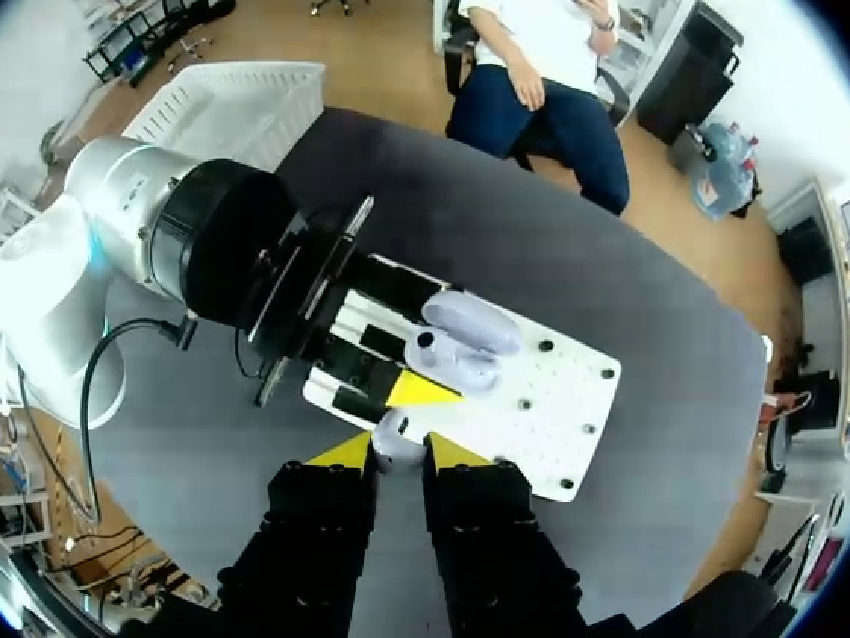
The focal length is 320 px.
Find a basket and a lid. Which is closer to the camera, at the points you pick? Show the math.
Basket: pixel (234, 105), depth ≈ 39.0 cm
Lid: pixel (470, 325), depth ≈ 14.0 cm
Compare the depths: 14.0 < 39.0
Closer to the camera: lid
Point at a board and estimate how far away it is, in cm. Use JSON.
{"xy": [550, 408], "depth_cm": 28.7}
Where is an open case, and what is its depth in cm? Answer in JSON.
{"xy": [452, 365], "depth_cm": 14.7}
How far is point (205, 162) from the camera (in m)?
0.10
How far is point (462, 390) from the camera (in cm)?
14.9
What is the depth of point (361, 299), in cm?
31.0
